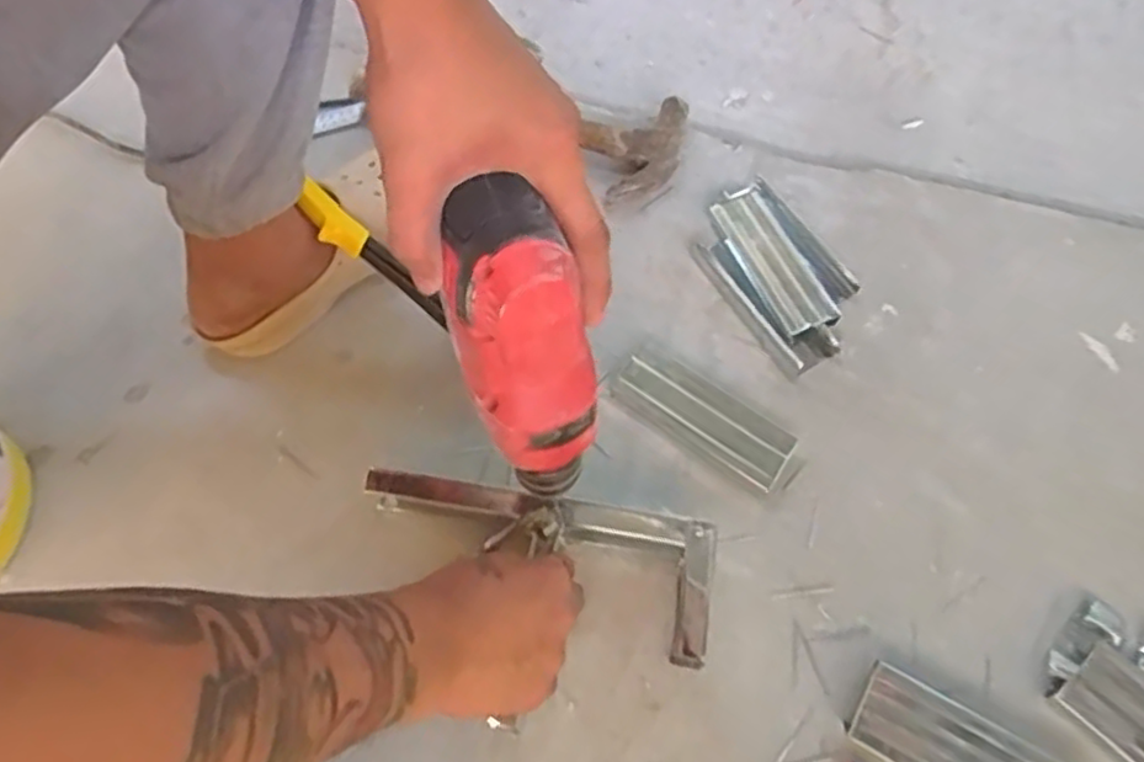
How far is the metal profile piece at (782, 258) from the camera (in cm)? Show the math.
Edge pixels: (737, 189), (835, 326)
Actual size ~ 14.5 cm
Size in pixels = sqrt((835 - 737)**2 + (326 - 189)**2) = 168 px
Focal length ~ 790 px
Distance = focal length * actual size / size in pixels = 790 * 14.5 / 168 = 68.2 cm
